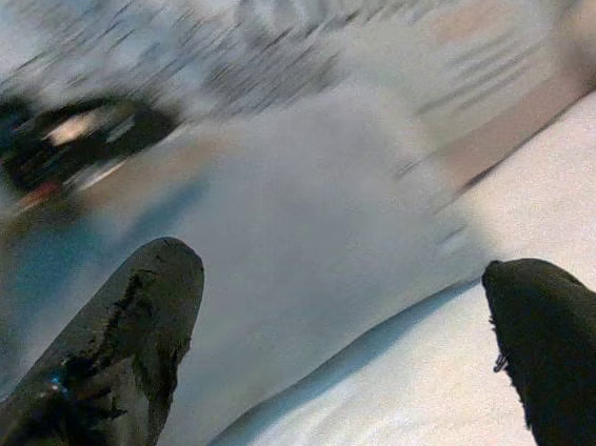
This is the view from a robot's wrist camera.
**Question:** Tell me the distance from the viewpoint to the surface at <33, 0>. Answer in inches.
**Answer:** Depth: 13.4 in.

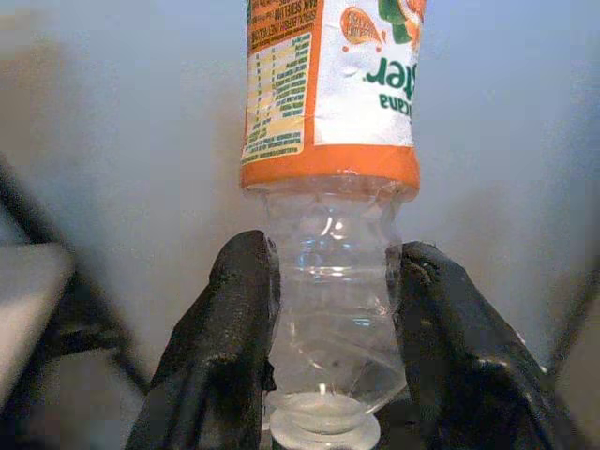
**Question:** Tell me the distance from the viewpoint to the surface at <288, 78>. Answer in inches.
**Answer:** Depth: 3.7 in.

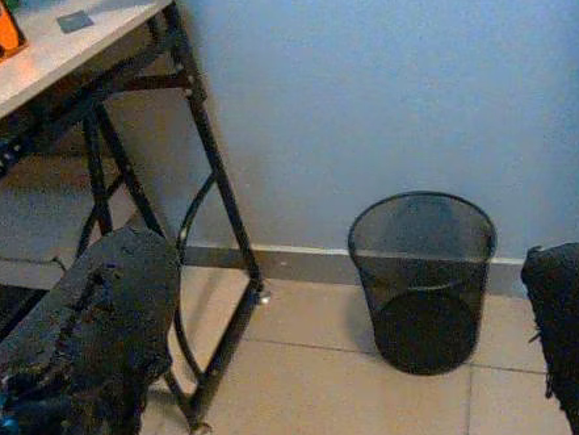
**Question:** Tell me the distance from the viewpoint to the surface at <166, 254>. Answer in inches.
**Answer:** Depth: 3.7 in.

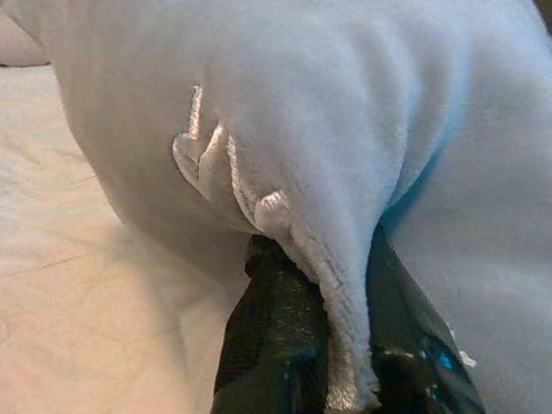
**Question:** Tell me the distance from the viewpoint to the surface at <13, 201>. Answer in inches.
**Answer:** Depth: 19.6 in.

